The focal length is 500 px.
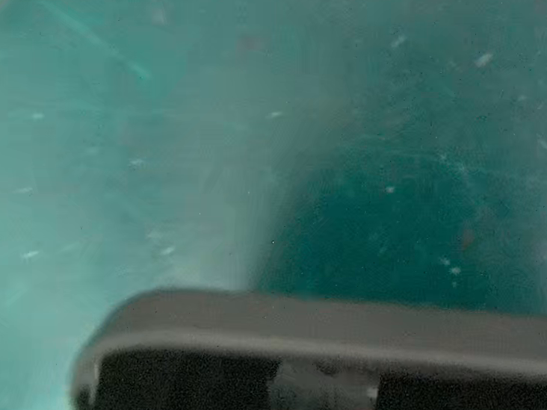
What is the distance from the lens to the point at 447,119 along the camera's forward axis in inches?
3.87

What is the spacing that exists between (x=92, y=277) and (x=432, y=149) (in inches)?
3.07

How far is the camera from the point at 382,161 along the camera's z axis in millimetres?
103

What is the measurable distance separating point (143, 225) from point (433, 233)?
0.204ft

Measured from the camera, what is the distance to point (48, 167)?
11.8 centimetres

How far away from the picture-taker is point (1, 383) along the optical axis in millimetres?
130

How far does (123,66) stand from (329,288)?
0.061 m

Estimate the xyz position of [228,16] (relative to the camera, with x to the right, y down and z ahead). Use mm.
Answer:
(-8, -36, 104)

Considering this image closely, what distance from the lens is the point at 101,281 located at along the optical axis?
12.0 cm

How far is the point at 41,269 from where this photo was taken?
0.402 ft

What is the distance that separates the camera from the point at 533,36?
9.2 cm

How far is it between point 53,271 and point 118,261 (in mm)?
15

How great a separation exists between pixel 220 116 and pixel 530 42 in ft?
0.215

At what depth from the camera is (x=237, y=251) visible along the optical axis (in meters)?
0.113

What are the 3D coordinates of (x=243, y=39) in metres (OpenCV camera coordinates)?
(-0.005, -0.032, 0.104)

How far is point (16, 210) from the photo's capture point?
0.398 feet

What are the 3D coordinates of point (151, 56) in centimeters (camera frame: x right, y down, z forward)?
(-2.4, -2.9, 10.9)

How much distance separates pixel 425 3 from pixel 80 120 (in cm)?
7.6
